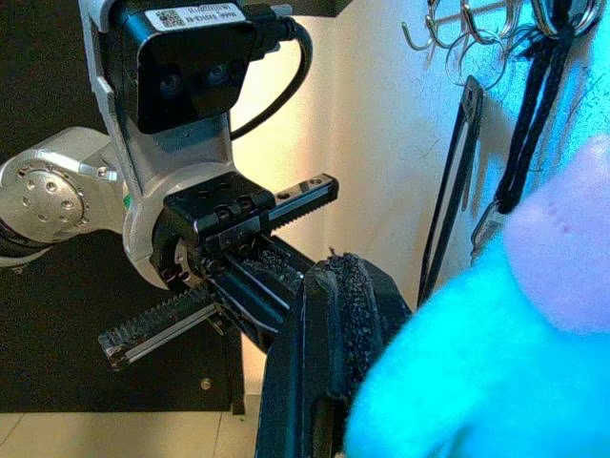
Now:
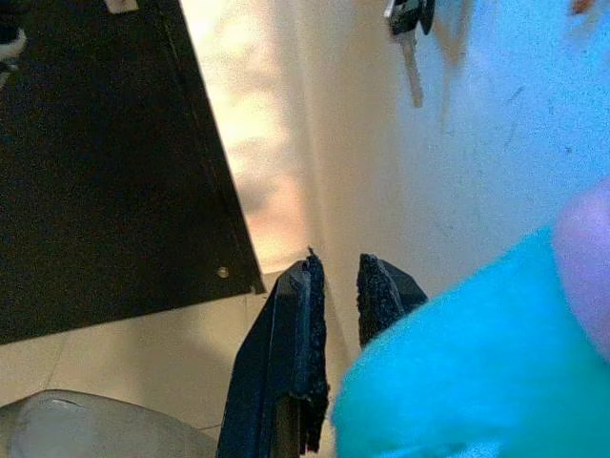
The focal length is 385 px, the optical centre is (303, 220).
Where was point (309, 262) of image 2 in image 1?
on the gripper
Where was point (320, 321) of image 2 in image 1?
on the gripper
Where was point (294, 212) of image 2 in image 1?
hidden
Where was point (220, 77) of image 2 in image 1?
hidden
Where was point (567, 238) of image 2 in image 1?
moved
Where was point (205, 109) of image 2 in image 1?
hidden
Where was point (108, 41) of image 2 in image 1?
hidden
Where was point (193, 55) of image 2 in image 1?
hidden
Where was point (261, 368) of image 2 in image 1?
on the gripper
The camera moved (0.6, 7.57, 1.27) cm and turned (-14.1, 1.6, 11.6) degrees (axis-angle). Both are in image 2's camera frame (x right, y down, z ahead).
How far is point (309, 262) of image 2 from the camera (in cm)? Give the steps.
In image 1: it moves with the camera, so can't triangulate
Estimated depth ≈ 10.1 cm
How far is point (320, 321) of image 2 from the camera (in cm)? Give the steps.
In image 1: it moves with the camera, so can't triangulate
Estimated depth ≈ 8.3 cm
